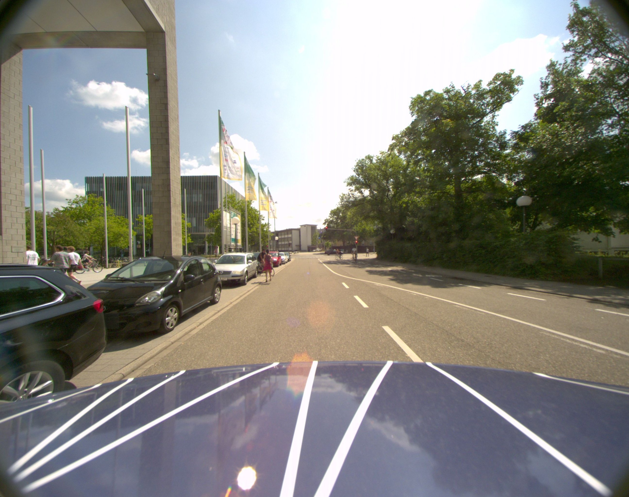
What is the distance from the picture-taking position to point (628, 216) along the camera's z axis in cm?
973

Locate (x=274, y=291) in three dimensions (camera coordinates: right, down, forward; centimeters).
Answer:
(-173, 170, 932)

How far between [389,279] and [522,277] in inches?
234

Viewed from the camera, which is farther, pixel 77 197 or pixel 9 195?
pixel 77 197

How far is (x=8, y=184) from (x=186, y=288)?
354 inches

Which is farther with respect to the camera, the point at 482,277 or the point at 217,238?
the point at 217,238

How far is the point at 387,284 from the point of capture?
1023 centimetres

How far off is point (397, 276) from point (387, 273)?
5.34 ft

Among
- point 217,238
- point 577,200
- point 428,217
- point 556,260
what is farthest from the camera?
point 217,238

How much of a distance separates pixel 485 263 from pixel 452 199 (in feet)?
28.0

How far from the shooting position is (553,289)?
8089mm

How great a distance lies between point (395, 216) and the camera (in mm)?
25530

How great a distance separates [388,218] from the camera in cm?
2686

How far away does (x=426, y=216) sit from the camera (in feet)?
51.1

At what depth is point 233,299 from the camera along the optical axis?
7828 mm

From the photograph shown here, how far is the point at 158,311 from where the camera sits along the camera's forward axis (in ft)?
13.4

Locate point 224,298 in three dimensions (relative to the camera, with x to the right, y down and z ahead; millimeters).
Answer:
(-3328, 1713, 8048)

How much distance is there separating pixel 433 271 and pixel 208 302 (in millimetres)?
14166

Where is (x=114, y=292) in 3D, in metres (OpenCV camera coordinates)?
(-3.74, 0.77, 4.12)

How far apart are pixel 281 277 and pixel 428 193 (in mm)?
16585

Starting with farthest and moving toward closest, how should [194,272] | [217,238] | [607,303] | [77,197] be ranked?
[77,197], [217,238], [607,303], [194,272]

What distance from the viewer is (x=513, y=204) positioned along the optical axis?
13.1 meters

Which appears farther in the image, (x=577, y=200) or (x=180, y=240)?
(x=577, y=200)
